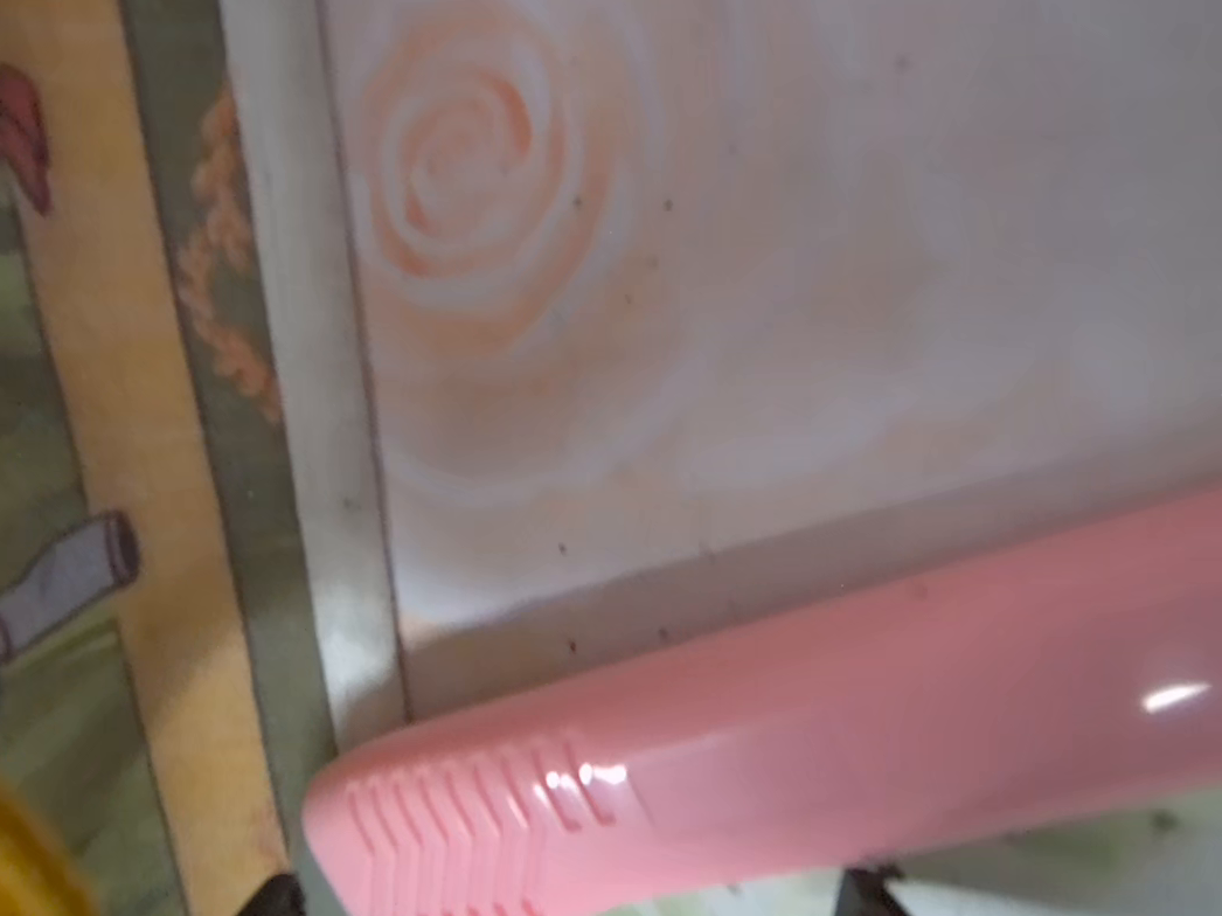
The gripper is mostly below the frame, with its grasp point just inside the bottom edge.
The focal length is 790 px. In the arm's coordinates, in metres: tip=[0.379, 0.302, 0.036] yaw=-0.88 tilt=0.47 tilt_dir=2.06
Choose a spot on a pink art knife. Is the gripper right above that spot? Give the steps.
Pink art knife: pixel (921, 696)
Spot straight below the gripper: (597, 855)
Error right in the picture ≈ 0.033 m
Error up in the picture ≈ 0.029 m
Picture right, in the arm's axes = (cos(yaw), sin(yaw)) = (cos(-0.88), sin(-0.88)) = (0.637, -0.771)
Picture up, in the arm's axes = (-sin(yaw), cos(yaw)) = (0.771, 0.637)
Move = error right × picture right + error up × picture up = 0.033 × (0.637, -0.771) + 0.029 × (0.771, 0.637) = (0.043, -0.007) m
Goal = tip + move = (0.379, 0.302) + (0.043, -0.007) = (0.422, 0.295) m
Distance to move = √(0.043² + (-0.007)²) = 0.044 m
Lined up (within 0.02 m)? 0.044 ≥ 0.02, so no
